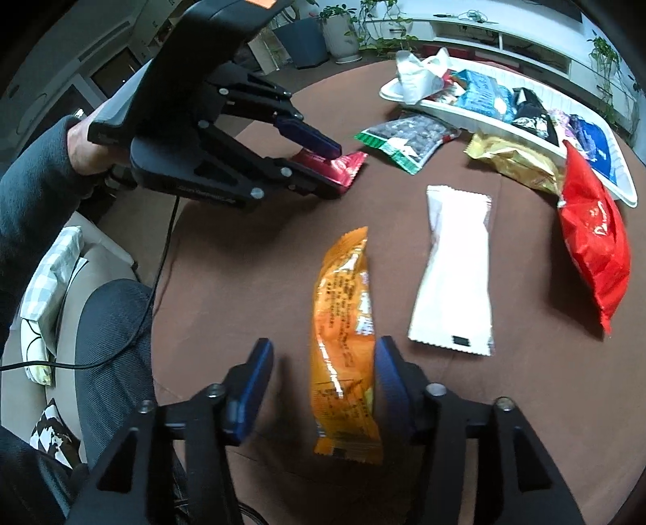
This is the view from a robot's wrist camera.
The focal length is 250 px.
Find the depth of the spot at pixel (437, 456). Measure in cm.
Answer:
4.4 cm
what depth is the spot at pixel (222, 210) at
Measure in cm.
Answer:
21.7 cm
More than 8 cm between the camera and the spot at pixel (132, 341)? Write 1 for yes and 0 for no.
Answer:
1
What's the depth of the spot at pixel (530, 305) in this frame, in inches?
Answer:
4.0 in
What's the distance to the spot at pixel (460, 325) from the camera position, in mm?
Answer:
111 mm
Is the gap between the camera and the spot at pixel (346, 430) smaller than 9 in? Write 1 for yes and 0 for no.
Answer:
1
